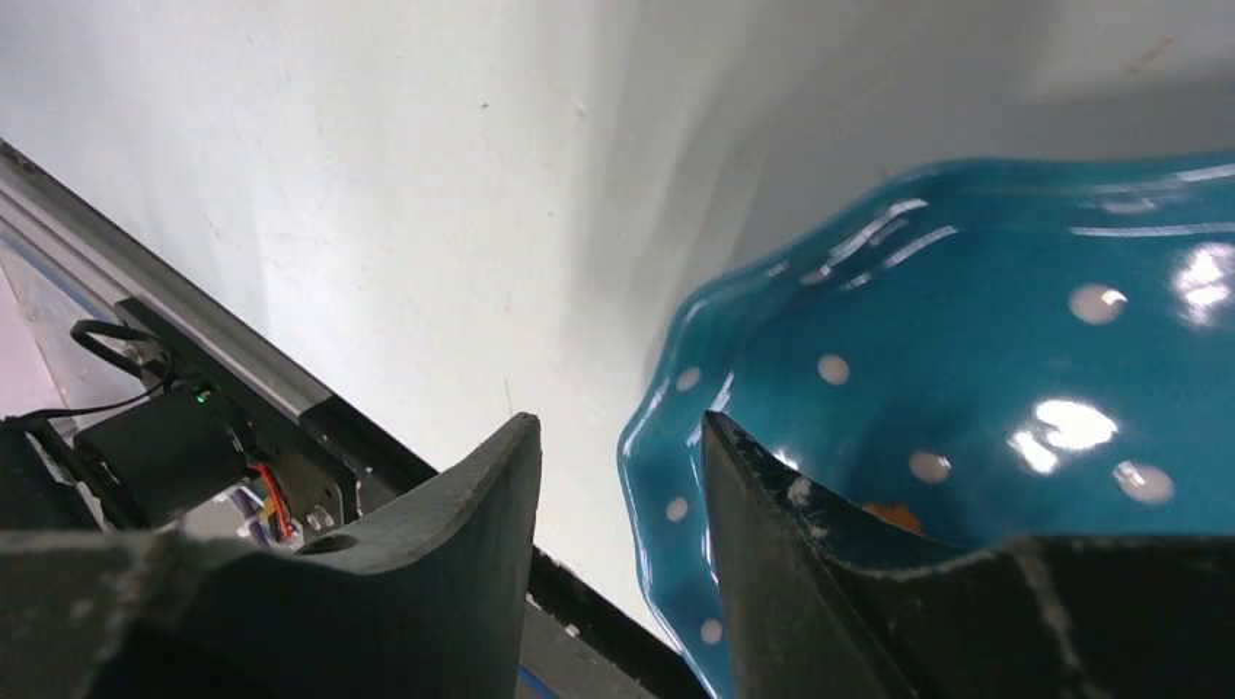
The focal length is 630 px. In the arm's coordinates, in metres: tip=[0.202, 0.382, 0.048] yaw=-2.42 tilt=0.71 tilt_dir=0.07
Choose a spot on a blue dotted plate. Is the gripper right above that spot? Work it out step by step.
Blue dotted plate: pixel (966, 356)
Spot straight below the gripper: (644, 403)
Error right in the image ≈ 0.066 m
Error up in the image ≈ 0.026 m
Image right, in the arm's axes = (cos(yaw), sin(yaw)) = (cos(-2.42), sin(-2.42)) = (-0.751, -0.661)
Image up, in the arm's axes = (-sin(yaw), cos(yaw)) = (0.661, -0.751)
Move = error right · image right + error up · image up = 0.066 · (-0.751, -0.661) + 0.026 · (0.661, -0.751) = (-0.032, -0.063) m
Target = tip + move = (0.202, 0.382) + (-0.032, -0.063) = (0.170, 0.319) m
Length of the move = √((-0.032)² + (-0.063)²) = 0.071 m
Lined up (within 0.02 m)? 0.071 ≥ 0.02, so no
